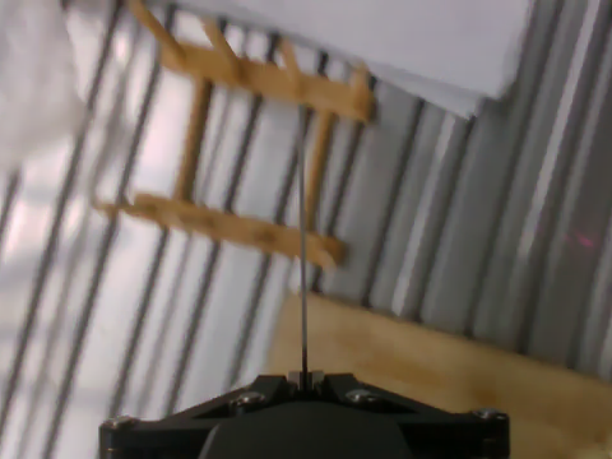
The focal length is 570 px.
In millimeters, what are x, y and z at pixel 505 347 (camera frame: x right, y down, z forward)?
(146, 86, 422)

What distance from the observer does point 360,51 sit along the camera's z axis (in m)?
0.42

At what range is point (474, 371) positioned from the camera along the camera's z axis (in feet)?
1.34

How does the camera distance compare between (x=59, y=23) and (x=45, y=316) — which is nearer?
(x=59, y=23)

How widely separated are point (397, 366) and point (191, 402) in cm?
15.4

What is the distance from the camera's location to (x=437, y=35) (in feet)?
1.36

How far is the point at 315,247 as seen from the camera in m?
0.41

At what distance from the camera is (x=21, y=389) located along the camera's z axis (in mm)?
434

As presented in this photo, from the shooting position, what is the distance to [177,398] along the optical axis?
0.43 m

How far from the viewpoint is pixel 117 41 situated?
17.01 inches

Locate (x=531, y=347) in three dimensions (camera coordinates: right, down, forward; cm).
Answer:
(16.5, 8.6, 42.2)

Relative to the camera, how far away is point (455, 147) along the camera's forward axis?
1.395 ft

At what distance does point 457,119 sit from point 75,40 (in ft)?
0.95

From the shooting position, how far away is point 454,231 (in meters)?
0.42

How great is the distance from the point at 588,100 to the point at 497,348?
19.4cm

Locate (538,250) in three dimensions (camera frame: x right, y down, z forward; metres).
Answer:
(0.171, 0.015, 0.422)

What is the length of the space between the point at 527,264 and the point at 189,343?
0.26m

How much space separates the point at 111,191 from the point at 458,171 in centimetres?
25.8

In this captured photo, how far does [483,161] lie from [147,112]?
0.829ft
